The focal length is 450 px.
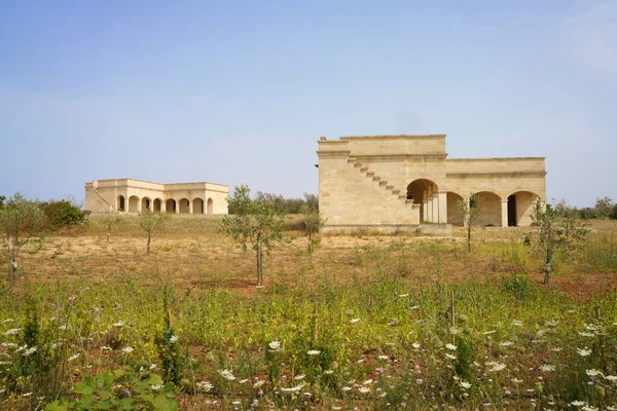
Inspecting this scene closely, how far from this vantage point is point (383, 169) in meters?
30.6

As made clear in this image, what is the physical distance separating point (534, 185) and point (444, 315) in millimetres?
30556

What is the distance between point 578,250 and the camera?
12383mm

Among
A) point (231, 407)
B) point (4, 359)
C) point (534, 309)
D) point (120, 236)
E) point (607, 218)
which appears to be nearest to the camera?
point (231, 407)

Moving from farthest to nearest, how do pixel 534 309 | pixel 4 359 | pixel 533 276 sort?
pixel 533 276
pixel 534 309
pixel 4 359

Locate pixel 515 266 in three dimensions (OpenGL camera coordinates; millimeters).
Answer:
(6436, -1901, -14109)

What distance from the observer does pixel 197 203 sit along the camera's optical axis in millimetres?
56156

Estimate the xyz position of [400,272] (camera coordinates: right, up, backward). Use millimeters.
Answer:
(2601, -1903, -12836)

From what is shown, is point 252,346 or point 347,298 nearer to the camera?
point 252,346

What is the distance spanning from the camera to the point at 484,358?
578 cm

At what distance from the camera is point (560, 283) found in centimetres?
1135

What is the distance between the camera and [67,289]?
10.6 meters

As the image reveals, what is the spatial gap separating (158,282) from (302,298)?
3.77 m

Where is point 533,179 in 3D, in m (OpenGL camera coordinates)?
(16.45, 1.92, -33.25)

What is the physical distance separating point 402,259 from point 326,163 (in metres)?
13.3

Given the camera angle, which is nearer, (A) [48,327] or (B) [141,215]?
(A) [48,327]

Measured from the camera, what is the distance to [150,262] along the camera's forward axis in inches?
671

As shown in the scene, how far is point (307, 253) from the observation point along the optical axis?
1833 cm

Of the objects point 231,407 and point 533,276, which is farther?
point 533,276

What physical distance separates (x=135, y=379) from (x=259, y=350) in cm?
269

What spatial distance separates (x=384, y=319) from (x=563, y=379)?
11.1ft

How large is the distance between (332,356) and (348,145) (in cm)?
2617

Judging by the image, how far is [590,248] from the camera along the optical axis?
16.6 meters
